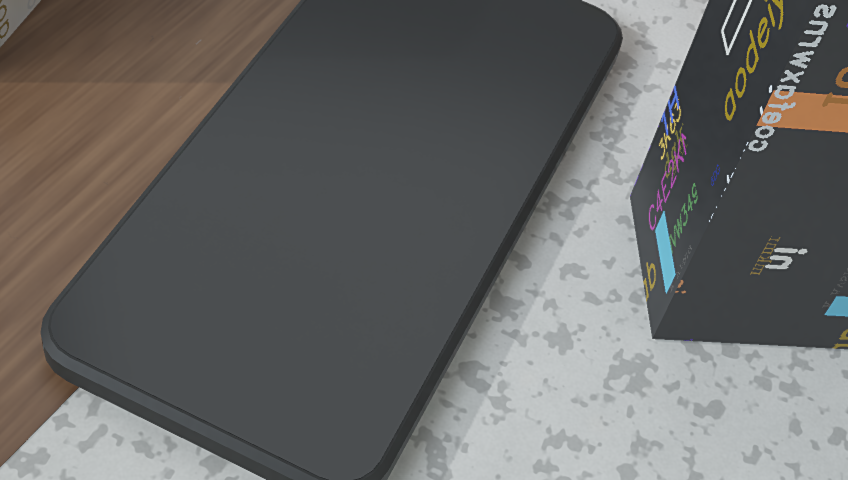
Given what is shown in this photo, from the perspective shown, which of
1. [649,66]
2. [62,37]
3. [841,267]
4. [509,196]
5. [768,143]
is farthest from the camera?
[649,66]

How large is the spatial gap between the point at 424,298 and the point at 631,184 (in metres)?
0.07

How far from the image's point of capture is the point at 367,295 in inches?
10.50

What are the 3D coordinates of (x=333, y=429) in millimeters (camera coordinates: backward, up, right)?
(-247, -35, -17)

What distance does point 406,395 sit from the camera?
0.25m

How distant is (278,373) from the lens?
0.25 metres

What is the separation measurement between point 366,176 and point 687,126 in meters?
0.07

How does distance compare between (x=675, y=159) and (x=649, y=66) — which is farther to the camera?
(x=649, y=66)

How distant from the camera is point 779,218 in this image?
0.25 m

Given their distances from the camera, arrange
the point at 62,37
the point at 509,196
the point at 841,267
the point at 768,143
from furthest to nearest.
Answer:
the point at 62,37
the point at 509,196
the point at 841,267
the point at 768,143

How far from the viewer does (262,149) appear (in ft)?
0.94

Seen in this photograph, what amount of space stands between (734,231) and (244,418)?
0.322ft

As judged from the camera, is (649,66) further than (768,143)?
Yes

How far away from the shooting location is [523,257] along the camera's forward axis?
0.29 m

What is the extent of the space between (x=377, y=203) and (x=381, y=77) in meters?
0.04

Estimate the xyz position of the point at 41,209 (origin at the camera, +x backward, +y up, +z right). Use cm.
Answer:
(-27.9, 0.6, -8.0)

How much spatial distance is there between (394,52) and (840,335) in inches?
4.65

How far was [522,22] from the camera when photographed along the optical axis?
1.058ft

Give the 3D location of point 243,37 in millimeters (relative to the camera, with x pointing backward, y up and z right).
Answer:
(-318, 48, -43)

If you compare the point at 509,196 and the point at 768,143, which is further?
the point at 509,196

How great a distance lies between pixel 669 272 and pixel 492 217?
0.04 meters

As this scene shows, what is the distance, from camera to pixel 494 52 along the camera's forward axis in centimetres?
31.5

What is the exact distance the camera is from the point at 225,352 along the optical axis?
0.834 ft
